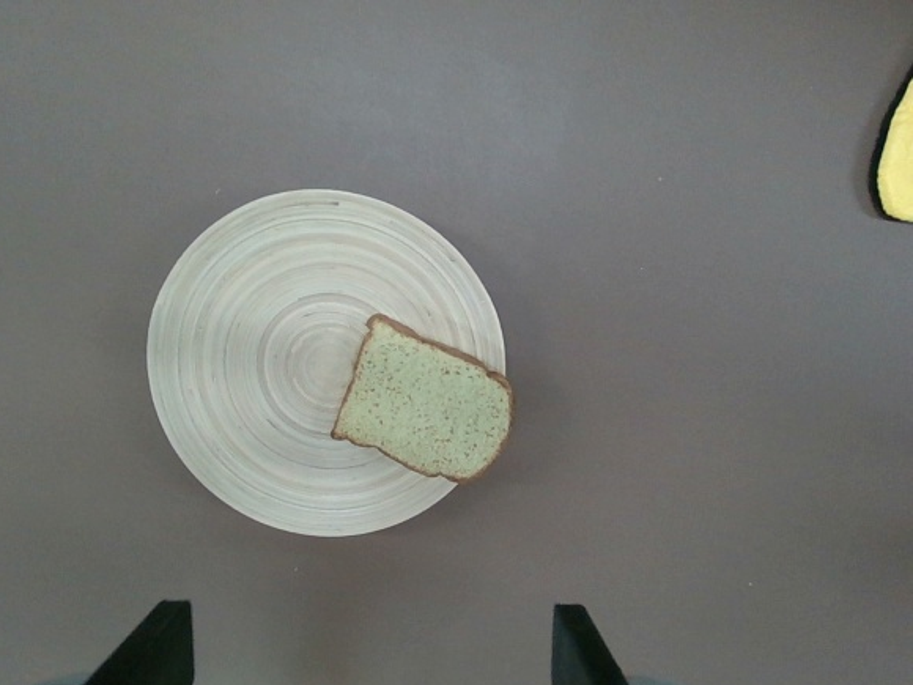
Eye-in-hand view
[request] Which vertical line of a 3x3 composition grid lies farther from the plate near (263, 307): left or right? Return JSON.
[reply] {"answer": "right"}
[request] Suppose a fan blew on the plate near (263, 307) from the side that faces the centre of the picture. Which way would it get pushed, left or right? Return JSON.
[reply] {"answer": "left"}
